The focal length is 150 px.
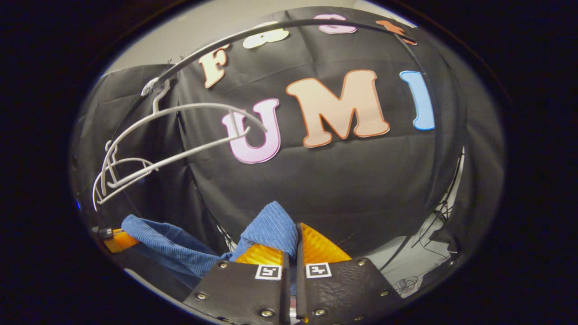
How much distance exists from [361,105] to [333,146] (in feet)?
0.684

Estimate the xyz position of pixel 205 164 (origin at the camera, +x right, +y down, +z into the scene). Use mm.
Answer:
(-481, -14, 715)

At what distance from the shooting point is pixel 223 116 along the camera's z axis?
1.996ft

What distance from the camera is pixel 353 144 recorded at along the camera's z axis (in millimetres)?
503

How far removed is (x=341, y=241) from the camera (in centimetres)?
68.8

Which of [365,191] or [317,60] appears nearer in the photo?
[317,60]

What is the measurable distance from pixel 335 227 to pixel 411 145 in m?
0.567

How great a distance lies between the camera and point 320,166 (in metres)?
0.568

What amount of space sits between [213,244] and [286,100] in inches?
45.51

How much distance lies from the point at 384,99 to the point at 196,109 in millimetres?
918

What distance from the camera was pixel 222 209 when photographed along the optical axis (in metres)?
0.801

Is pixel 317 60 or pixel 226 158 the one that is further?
pixel 226 158

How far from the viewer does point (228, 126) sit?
0.619m

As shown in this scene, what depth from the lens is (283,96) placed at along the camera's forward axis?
0.509 metres

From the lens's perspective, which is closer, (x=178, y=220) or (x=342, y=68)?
(x=342, y=68)

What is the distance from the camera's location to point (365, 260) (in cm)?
6.0

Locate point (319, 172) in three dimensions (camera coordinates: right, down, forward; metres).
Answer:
(0.118, 0.027, 0.577)

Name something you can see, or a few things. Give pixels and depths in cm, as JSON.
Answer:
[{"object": "blue cloth", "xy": [271, 225], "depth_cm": 10.6}]
